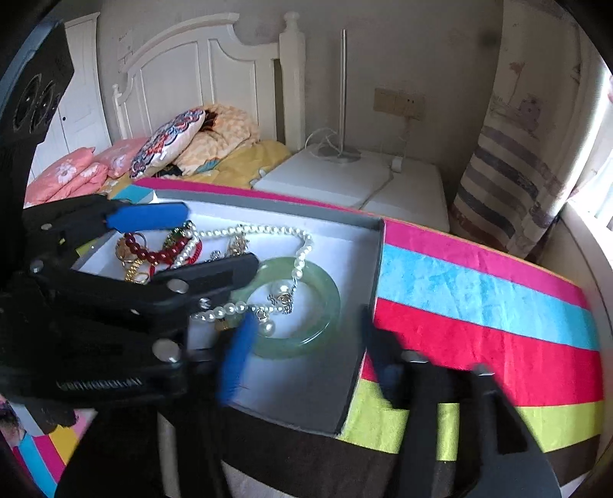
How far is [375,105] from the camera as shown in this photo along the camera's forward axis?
0.705 meters

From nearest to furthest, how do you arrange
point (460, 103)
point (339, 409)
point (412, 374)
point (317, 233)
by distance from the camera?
1. point (412, 374)
2. point (339, 409)
3. point (317, 233)
4. point (460, 103)

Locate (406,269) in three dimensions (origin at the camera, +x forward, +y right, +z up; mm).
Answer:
(198, 88, -15)

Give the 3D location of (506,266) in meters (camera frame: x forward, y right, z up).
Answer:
(0.194, 0.220, -0.015)

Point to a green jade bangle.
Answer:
(326, 307)

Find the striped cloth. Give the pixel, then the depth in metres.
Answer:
(479,299), 0.169 metres

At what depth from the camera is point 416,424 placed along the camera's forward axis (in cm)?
4.6

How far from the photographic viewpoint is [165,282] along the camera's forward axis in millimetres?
73

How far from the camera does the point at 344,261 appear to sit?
0.662 ft

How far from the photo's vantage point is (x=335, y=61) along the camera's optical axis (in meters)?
0.640

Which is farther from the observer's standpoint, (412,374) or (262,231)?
(262,231)

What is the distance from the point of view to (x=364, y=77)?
0.648 metres

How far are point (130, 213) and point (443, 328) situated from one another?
0.233m

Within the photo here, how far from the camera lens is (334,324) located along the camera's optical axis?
0.465 ft

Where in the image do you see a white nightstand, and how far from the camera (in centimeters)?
(345, 180), 62.7 centimeters

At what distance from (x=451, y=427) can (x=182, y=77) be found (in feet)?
4.680

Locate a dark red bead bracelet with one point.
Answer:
[161,255]

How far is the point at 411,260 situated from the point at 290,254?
11.2 centimetres

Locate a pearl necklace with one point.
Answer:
(261,231)

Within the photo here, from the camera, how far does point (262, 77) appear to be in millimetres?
731

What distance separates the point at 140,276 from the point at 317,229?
0.595ft

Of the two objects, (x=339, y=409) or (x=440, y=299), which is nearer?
(x=339, y=409)
